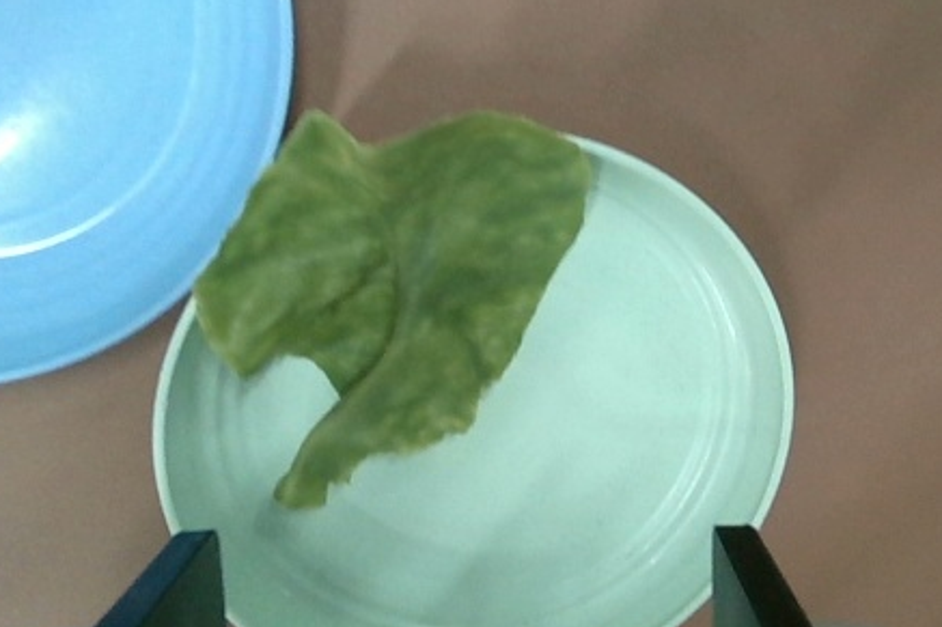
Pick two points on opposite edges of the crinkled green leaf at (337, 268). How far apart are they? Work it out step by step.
Real span ≈ 9.1 cm
Edges: (244, 212), (502, 368)
Span in the image = √((502 − 244)² + (368 − 212)²) = 301 px
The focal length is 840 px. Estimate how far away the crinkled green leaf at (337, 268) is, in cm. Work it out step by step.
Depth = focal length × real span ÷ span in the image = 840 × 9.1 ÷ 301 = 25.4 cm
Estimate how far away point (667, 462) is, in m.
0.286
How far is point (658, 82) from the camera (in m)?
0.261
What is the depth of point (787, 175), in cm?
27.5
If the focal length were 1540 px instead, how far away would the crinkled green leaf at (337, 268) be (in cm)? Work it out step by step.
Depth = focal length × real span ÷ span in the image = 1540 × 9.1 ÷ 301 = 46.6 cm
